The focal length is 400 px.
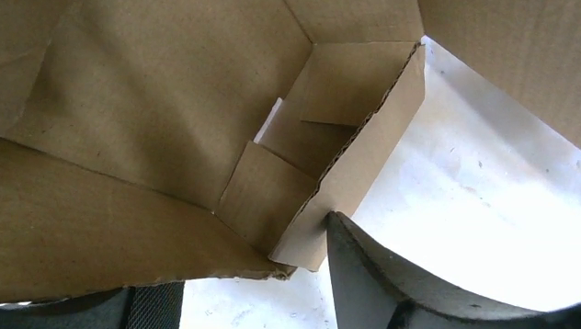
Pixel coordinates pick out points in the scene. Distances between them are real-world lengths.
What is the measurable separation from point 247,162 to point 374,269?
0.085 metres

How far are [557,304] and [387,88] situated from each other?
0.121 meters

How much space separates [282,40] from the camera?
0.161 meters

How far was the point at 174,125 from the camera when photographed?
5.36 inches

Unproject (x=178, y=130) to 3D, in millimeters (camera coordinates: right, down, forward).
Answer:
(-40, -12, 138)

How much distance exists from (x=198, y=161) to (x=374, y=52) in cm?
8.1

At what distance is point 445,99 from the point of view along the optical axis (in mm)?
180

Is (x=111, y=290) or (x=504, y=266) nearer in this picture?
(x=111, y=290)

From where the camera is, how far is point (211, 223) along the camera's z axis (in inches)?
5.88

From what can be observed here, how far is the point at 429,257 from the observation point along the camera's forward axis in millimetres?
173

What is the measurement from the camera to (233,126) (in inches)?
6.24

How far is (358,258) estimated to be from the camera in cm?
10.2

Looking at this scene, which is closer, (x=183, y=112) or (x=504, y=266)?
(x=183, y=112)

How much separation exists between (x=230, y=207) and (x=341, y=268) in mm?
64

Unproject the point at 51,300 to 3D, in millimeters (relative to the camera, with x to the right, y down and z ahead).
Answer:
(-44, 25, 69)

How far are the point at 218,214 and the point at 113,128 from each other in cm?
5.8

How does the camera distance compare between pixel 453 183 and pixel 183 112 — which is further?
pixel 453 183

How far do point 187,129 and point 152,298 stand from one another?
7.0 centimetres

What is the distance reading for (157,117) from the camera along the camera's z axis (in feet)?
0.427

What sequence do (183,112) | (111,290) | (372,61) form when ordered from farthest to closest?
(372,61) > (183,112) > (111,290)

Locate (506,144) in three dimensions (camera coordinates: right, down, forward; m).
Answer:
(0.092, -0.008, 0.176)

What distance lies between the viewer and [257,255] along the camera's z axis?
0.147 metres

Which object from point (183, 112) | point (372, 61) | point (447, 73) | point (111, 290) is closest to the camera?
point (111, 290)
